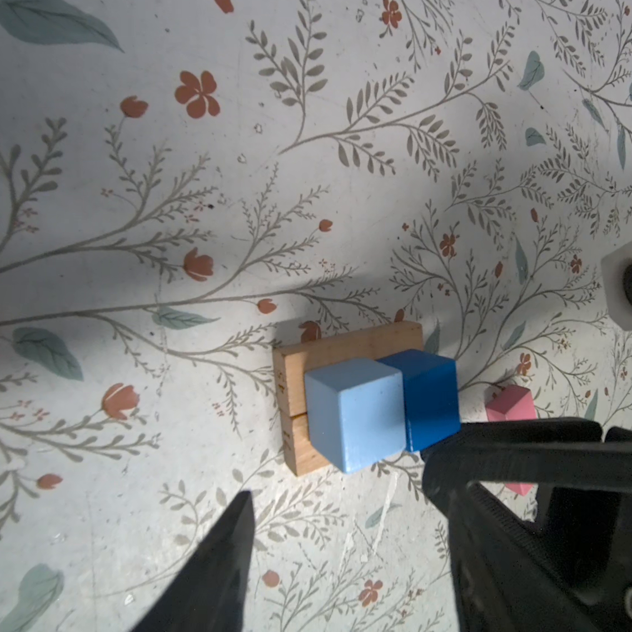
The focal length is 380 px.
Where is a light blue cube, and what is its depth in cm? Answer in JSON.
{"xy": [355, 397], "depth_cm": 13.7}
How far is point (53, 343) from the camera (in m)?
0.124
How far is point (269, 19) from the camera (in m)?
0.156
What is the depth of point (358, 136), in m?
0.182
